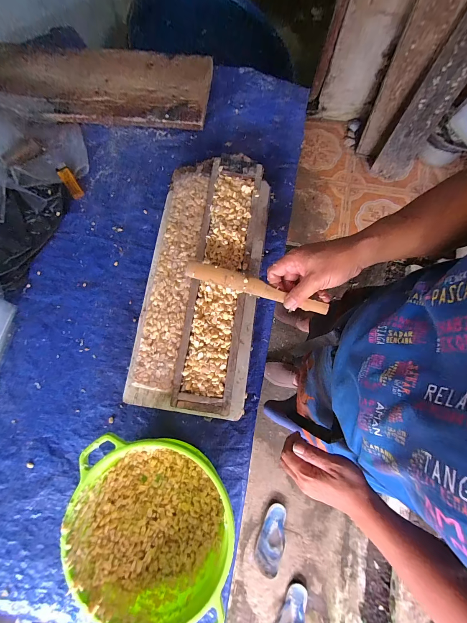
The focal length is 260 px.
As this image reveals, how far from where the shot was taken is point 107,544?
0.341 m

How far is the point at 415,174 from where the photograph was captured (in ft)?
4.665

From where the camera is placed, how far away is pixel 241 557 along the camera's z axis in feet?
3.699

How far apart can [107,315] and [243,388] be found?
0.889 ft

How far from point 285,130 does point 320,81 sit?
1.197 m

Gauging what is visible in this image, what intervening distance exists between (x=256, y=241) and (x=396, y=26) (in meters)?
1.357

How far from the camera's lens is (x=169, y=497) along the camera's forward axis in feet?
1.264

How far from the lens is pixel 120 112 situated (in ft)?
1.738

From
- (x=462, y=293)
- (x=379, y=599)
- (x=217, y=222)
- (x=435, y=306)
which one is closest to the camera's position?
(x=462, y=293)

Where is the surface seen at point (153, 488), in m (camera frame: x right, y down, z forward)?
(-0.124, 0.273, 0.392)

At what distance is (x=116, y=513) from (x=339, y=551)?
1.213 meters

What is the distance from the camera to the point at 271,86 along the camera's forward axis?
1.852ft

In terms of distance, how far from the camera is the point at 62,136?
21.07 inches

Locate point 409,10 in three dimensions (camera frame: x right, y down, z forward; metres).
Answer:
(0.651, -1.117, 1.002)

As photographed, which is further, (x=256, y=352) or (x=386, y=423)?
(x=256, y=352)

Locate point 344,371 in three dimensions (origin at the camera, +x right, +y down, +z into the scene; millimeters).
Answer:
(149, 81, 354)

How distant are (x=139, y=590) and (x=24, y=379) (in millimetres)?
358

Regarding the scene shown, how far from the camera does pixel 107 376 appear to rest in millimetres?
436

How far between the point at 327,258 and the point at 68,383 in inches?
17.98

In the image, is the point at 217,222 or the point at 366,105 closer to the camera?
the point at 217,222

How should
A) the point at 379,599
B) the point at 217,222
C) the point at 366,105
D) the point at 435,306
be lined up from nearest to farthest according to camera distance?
the point at 435,306, the point at 217,222, the point at 379,599, the point at 366,105

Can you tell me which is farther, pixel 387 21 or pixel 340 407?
pixel 387 21

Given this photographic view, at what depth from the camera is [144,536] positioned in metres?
0.361
